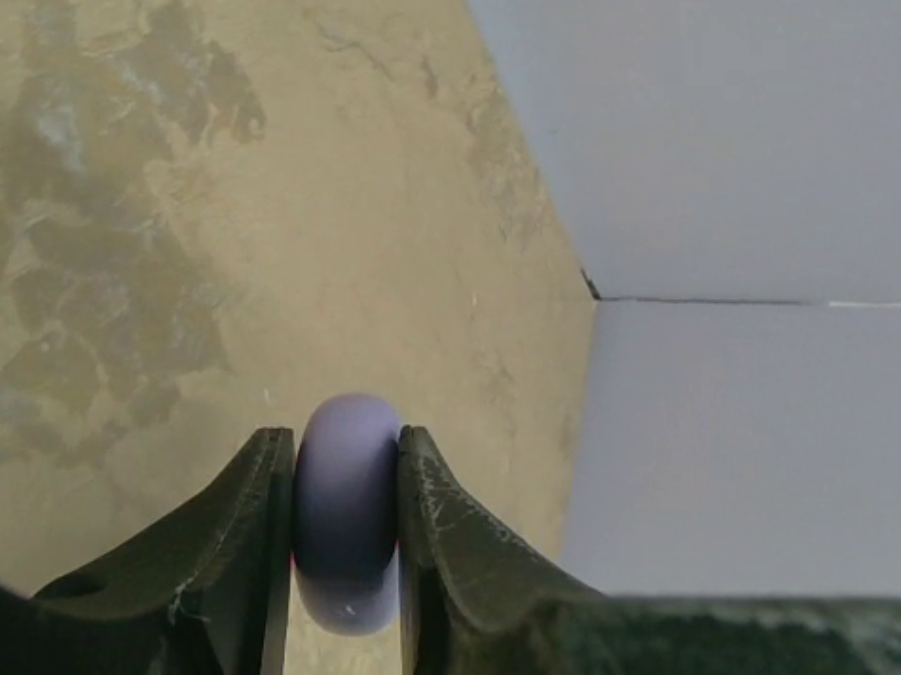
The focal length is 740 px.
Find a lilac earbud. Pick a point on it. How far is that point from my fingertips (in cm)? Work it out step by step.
Where the fingertips would meet: pixel (344, 443), depth ≈ 14.8 cm
Lilac earbud: pixel (344, 492), depth ≈ 13.3 cm
Ahead = object depth - fingertip depth = 13.3 - 14.8 = -1.5 cm
Right of the fingertips ≈ 0.1 cm
Down from the fingertips ≈ 0.6 cm
Straight-line distance = √(ahead² + right² + down²) = √((-1.5)² + 0.1² + 0.6²) = 1.6 cm
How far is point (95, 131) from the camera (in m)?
0.21
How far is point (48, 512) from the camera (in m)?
0.20
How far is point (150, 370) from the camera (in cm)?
22.9
